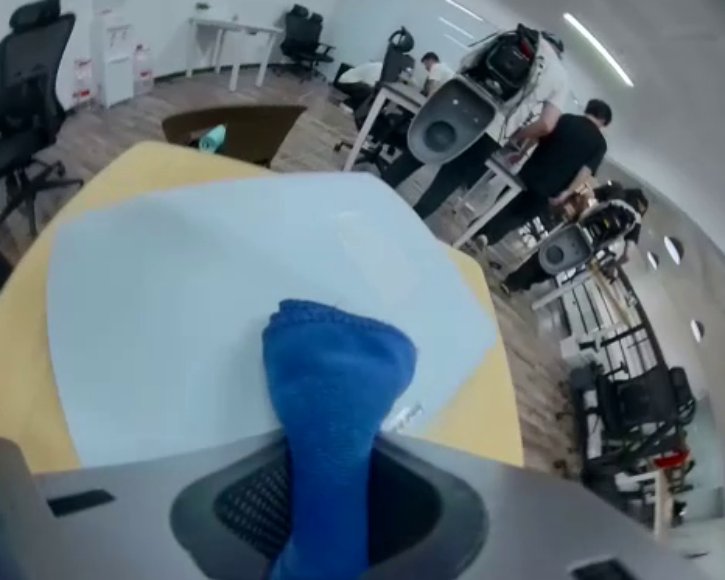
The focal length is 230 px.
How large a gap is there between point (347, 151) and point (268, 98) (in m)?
1.288

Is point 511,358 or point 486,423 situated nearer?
point 486,423

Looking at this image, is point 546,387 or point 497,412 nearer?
point 497,412

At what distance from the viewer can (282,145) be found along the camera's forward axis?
1.769 metres

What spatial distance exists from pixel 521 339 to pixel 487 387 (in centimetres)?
200.6

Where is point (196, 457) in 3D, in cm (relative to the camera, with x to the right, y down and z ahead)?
(-5.7, 5.8, 5.7)

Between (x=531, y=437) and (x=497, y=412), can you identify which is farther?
(x=531, y=437)

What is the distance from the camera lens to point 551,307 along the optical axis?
8.700 ft

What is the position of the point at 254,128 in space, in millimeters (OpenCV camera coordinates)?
(-344, -548, 658)

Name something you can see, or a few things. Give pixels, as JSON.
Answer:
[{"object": "folded blue cloth", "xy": [336, 372]}]

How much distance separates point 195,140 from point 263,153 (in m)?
0.270

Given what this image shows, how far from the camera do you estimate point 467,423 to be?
0.227m

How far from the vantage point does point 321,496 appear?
0.064 metres

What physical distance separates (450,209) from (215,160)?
265.5cm

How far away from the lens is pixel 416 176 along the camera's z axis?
8.554 feet

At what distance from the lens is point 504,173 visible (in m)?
1.450

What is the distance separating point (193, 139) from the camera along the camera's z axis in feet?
2.247

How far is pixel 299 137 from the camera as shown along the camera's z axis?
6.479 ft
